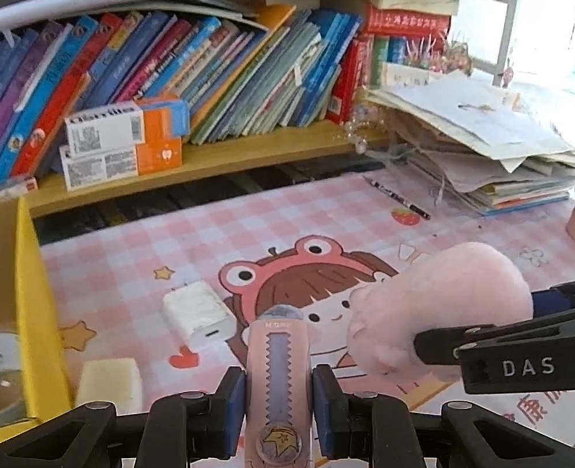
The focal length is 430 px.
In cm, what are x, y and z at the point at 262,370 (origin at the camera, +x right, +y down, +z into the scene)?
(-0.8, 4.3, 13.2)

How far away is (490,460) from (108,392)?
25.8 cm

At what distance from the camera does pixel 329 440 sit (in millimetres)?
92

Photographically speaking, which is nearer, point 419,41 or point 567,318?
point 567,318

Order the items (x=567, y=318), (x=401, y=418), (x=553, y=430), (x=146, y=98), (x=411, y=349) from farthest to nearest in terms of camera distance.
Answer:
(x=146, y=98) → (x=553, y=430) → (x=411, y=349) → (x=567, y=318) → (x=401, y=418)

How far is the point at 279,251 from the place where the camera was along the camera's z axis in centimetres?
45.3

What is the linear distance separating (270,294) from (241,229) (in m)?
0.113

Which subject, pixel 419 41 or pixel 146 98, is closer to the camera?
pixel 146 98

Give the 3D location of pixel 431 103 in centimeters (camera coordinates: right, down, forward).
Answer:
(19.1, -17.6, 53.5)

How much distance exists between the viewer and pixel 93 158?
0.451 metres

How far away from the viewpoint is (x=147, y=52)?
1.545 ft

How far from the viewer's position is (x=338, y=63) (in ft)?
2.055

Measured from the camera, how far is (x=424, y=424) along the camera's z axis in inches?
3.50

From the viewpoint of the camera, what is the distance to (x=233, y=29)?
0.532 m

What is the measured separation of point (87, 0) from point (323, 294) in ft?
1.182

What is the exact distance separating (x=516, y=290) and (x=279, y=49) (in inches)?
18.78

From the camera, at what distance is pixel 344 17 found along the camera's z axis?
0.596m

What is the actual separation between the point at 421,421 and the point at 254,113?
1.815ft

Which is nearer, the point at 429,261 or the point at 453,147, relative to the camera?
the point at 429,261

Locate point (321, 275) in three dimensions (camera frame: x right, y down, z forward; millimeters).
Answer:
(34, 41, 427)

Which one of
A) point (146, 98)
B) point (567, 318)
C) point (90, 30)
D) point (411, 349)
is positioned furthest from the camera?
point (146, 98)

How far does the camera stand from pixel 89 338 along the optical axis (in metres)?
0.331

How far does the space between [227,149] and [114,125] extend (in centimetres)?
16.7
